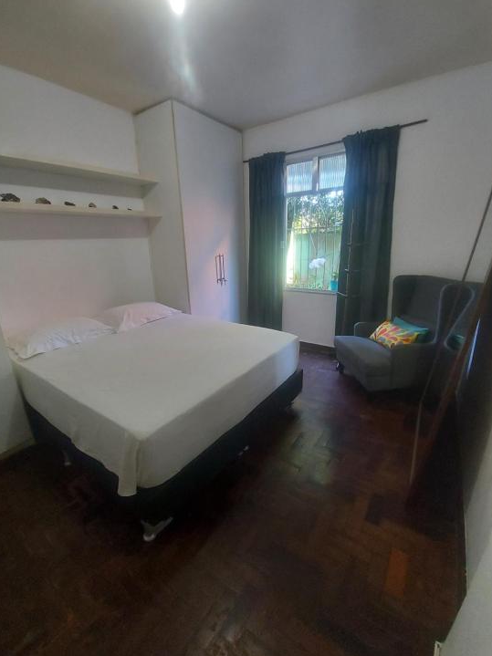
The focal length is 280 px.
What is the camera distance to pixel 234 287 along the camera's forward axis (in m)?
3.84

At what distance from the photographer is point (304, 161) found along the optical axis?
3.28 metres

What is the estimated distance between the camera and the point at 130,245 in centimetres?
314

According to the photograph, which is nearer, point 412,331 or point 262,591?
point 262,591

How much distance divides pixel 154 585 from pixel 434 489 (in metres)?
1.56

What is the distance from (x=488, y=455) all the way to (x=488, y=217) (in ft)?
6.96

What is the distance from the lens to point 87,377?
1.69 m

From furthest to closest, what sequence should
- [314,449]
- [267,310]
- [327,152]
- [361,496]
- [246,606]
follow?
1. [267,310]
2. [327,152]
3. [314,449]
4. [361,496]
5. [246,606]

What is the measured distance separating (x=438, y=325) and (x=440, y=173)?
4.67ft

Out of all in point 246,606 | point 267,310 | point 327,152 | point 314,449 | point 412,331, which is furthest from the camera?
point 267,310

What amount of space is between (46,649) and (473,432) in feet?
7.38

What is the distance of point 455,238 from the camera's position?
260 centimetres

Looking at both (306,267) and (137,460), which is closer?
(137,460)

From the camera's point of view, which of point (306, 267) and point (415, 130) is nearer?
point (415, 130)

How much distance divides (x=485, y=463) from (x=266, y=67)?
3056 millimetres

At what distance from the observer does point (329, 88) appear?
262cm

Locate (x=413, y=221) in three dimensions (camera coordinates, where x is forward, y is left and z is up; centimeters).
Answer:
(278, -167, 106)

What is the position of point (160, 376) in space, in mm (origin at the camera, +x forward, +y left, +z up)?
(1707, 533, -302)

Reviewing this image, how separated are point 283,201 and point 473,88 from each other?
1.84 metres

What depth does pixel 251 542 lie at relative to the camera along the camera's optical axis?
1.35 meters

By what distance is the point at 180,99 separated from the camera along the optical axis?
8.84 feet

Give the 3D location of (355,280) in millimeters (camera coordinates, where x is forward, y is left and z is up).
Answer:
(3085, -1212, 522)

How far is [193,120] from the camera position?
2.88 metres
